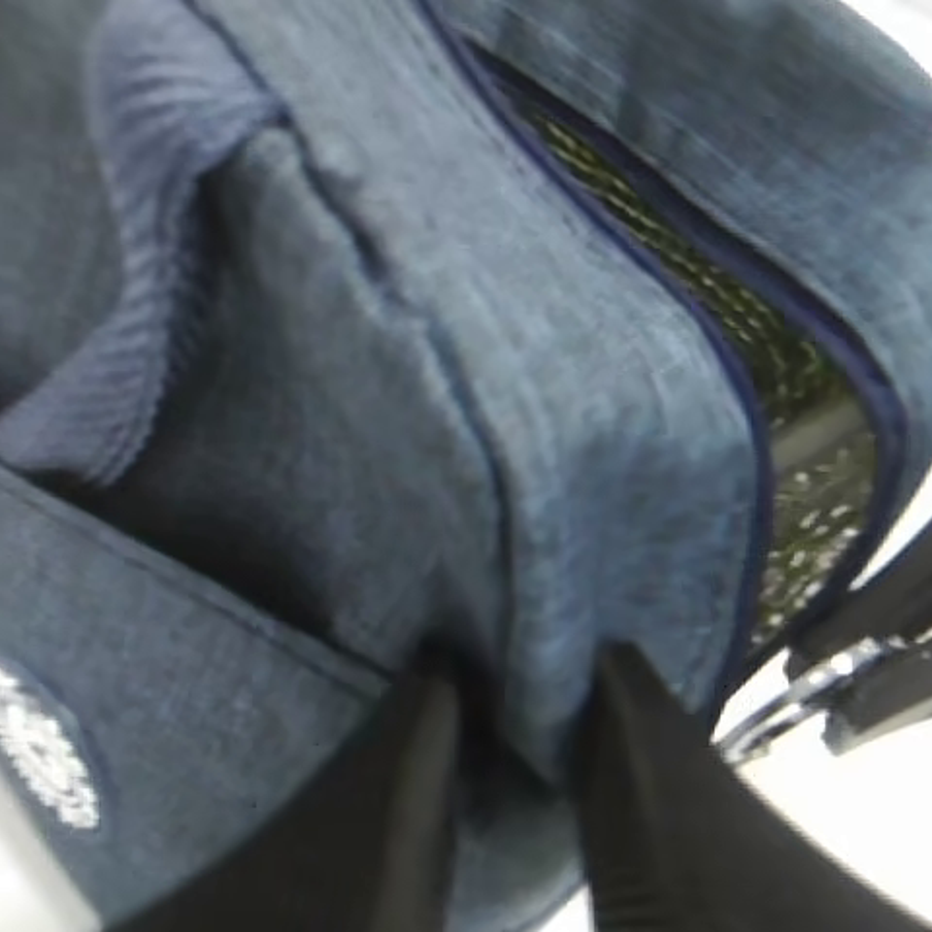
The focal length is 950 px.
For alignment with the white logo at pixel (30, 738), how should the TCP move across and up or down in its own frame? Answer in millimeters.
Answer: 82 mm to the left / 29 mm down
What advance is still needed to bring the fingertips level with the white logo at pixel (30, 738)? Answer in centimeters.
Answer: approx. 3.2 cm
